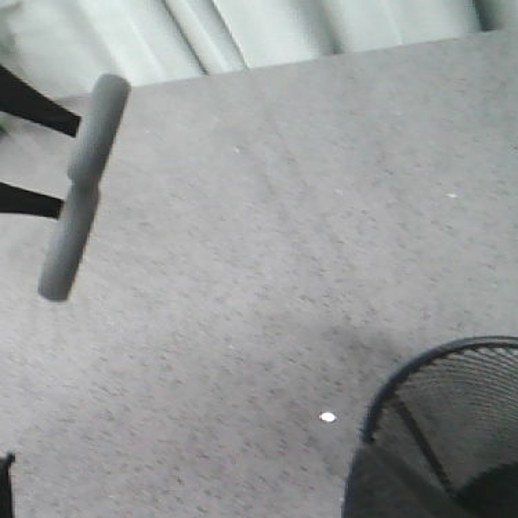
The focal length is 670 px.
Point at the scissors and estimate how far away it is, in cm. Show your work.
Location: (82, 137)
Opposite edges: (50, 300), (113, 75)
Apparent span = √((113 - 50)² + (300 - 75)²) = 234 px
Physical span ≈ 8.3 cm
Distance from the camera = focal length · physical span / apparent span = 670 · 8.3 / 234 = 23.8 cm
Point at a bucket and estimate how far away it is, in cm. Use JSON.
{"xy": [509, 427], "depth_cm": 30.6}
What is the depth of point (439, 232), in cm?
45.7
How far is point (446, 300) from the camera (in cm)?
41.7
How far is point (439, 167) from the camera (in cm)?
49.9
